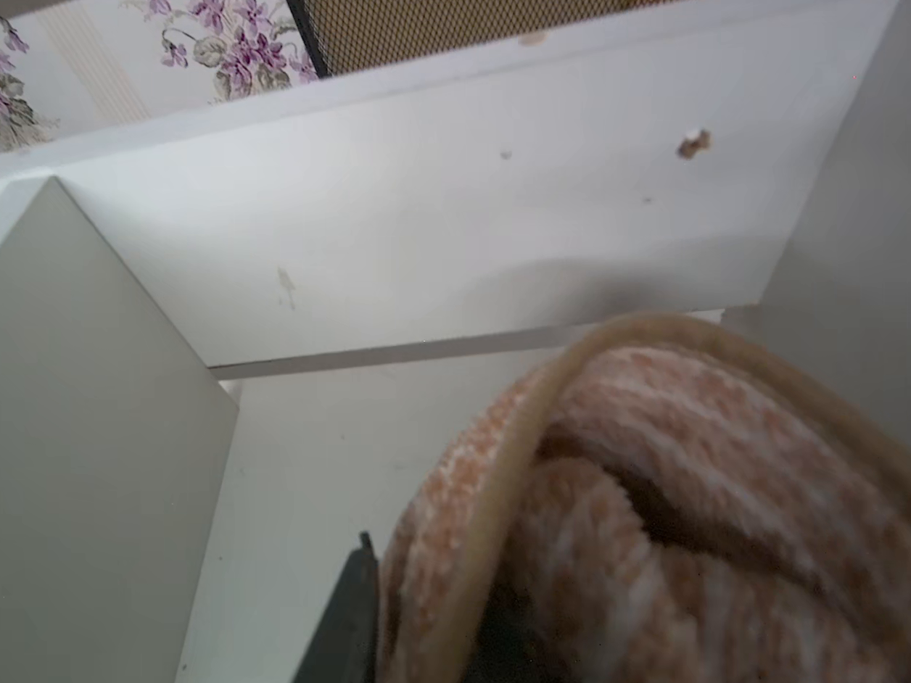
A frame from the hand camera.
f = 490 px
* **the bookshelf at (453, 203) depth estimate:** 4.9 inches
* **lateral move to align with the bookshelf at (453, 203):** 0.5 inches right
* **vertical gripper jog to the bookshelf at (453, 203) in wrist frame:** 2.0 inches up
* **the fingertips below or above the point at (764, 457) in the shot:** below
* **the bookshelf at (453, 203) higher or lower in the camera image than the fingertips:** higher
